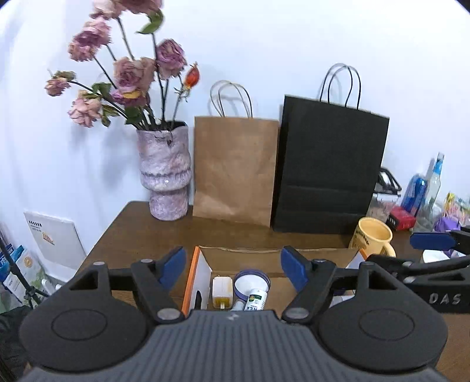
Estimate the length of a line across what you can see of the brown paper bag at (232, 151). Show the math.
Actual size: about 20.6 cm
Edges: (194, 148), (276, 156)
Apparent size = sqrt((276 - 194)^2 + (156 - 148)^2) = 82 px
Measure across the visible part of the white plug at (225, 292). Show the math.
Actual size: about 3.4 cm
Edges: (211, 292), (233, 292)
Apparent size = 233 - 211 = 22 px
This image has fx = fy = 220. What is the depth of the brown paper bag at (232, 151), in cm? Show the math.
Depth = focal length * actual size / apparent size = 220 * 20.6 / 82 = 55.3 cm
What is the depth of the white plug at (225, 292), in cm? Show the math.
Depth = focal length * actual size / apparent size = 220 * 3.4 / 22 = 34.0 cm
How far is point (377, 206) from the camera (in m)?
0.52
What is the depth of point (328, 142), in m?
0.45
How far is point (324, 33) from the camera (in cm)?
41.0
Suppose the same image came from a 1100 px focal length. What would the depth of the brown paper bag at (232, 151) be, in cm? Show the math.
Depth = focal length * actual size / apparent size = 1100 * 20.6 / 82 = 276.3 cm
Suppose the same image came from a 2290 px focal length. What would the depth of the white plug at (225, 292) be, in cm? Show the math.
Depth = focal length * actual size / apparent size = 2290 * 3.4 / 22 = 353.9 cm
